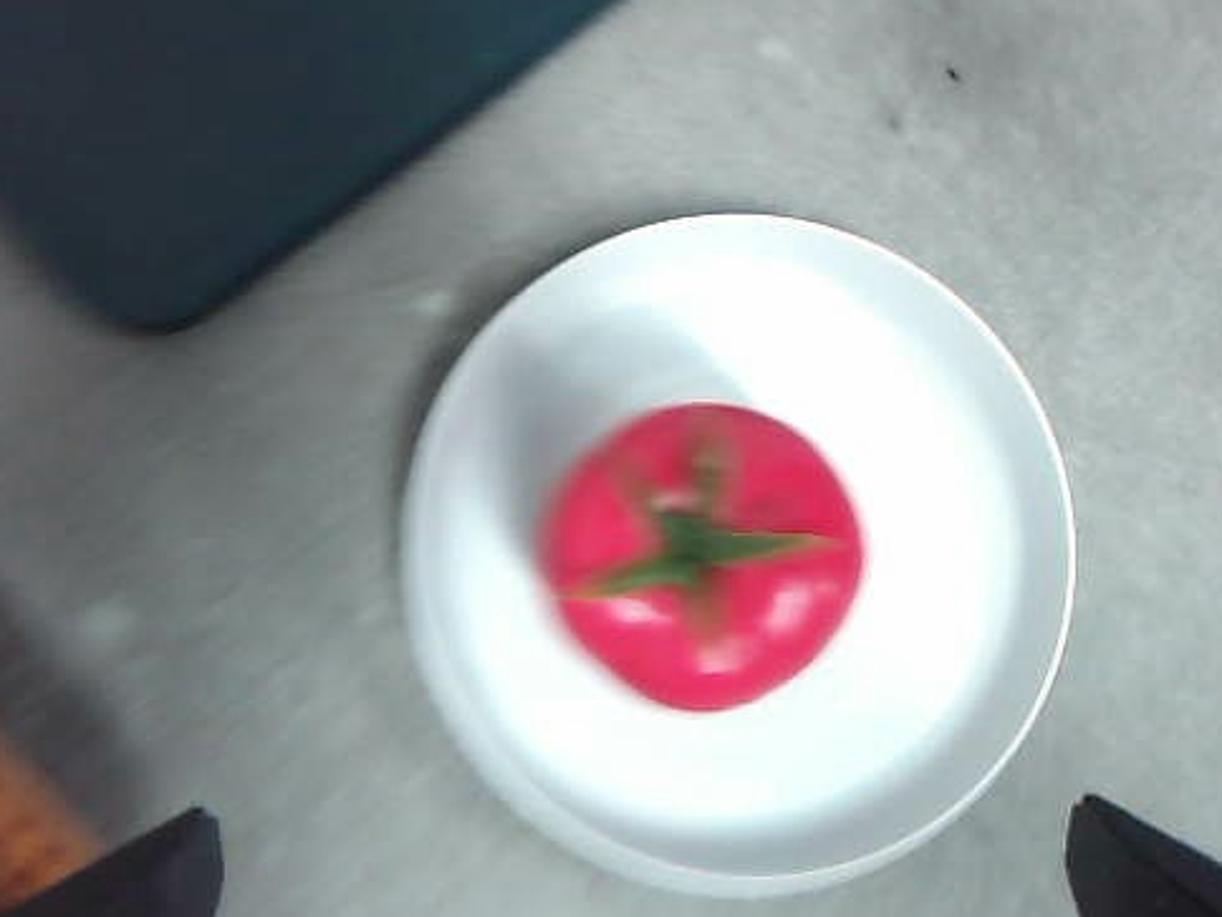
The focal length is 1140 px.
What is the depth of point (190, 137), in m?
0.32
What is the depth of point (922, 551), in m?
0.34
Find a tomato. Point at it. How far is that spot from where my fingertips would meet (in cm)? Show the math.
Where the fingertips would meet: pixel (659, 835), depth ~ 12.3 cm
Tomato: pixel (700, 539), depth ~ 27.9 cm
Forward = object depth - fingertip depth = 27.9 - 12.3 = 15.6 cm
Right of the fingertips ~ 1.1 cm
Down from the fingertips ~ -3.5 cm
Straight-line distance = sqrt(forward**2 + right**2 + down**2) = sqrt(15.6**2 + 1.1**2 + (-3.5)**2) = 16.0 cm
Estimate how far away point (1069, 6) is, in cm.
35.2
